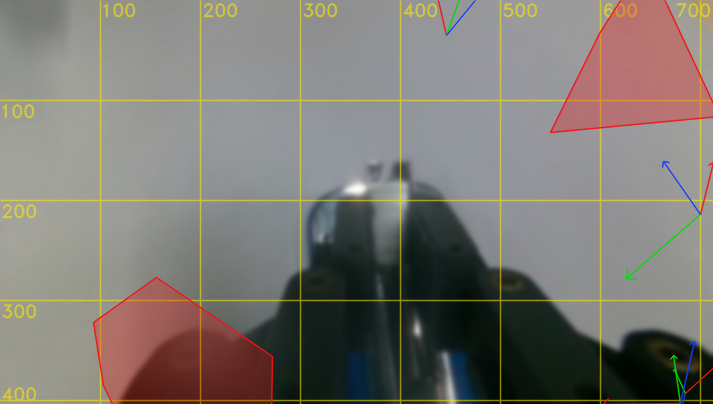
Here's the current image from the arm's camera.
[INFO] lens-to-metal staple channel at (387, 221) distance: 9.6 cm
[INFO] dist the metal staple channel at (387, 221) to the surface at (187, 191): 10.1 cm
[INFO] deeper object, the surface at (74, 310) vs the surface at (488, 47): the surface at (488, 47)
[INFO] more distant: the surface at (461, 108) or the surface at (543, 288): the surface at (461, 108)
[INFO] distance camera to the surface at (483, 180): 16.2 cm
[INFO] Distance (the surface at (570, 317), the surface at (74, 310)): 18.7 cm
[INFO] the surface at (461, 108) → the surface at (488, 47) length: 4.5 cm
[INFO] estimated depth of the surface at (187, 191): 15.6 cm
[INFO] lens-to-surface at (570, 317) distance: 14.0 cm
